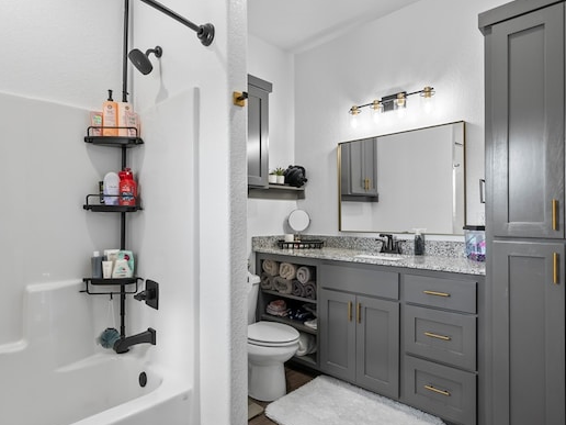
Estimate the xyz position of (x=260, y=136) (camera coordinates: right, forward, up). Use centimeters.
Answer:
(-18, 282, 62)

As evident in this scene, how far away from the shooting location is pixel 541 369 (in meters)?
1.49

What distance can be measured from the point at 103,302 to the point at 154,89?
3.60 feet

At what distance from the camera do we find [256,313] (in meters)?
2.95

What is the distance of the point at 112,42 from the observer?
1858mm

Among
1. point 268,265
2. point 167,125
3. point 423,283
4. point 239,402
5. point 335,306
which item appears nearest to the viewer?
point 239,402

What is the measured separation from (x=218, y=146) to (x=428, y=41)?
2114mm

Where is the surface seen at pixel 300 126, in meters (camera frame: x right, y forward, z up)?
(0.17, 3.42, 0.85)

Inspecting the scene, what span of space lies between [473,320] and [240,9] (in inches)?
72.6

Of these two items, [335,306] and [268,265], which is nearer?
[335,306]

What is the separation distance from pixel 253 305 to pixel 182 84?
1880 millimetres

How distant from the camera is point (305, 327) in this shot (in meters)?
2.63

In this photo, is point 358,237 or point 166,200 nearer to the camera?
point 166,200

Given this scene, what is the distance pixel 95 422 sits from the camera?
1.13 meters

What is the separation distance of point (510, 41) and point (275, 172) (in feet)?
6.60

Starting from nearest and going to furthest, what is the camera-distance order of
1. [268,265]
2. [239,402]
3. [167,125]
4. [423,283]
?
[239,402]
[167,125]
[423,283]
[268,265]

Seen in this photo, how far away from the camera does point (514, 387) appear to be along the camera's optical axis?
5.13ft

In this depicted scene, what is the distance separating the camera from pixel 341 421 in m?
2.00

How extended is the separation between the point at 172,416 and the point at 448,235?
6.69 ft

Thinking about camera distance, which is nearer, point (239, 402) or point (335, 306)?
point (239, 402)

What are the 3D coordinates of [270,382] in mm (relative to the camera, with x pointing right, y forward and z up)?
(-79, 2259, -1104)

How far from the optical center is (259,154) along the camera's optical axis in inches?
111

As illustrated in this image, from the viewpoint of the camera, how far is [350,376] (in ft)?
7.65
